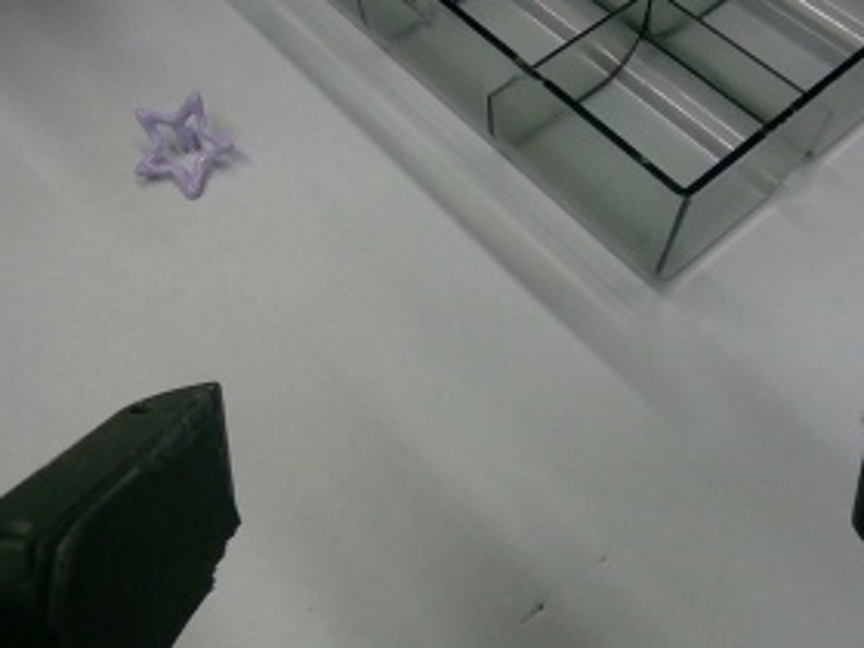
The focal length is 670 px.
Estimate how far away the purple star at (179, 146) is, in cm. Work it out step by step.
Actual size ≈ 2.5 cm
Edge pixels: (149, 146), (232, 146)
Size in pixels = 232 − 149 = 83 px
Distance from the camera = focal length × actual size / size in pixels = 670 × 2.5 / 83 = 20.2 cm
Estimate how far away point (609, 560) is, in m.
0.152
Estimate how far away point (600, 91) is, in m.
0.204
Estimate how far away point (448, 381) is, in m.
0.170
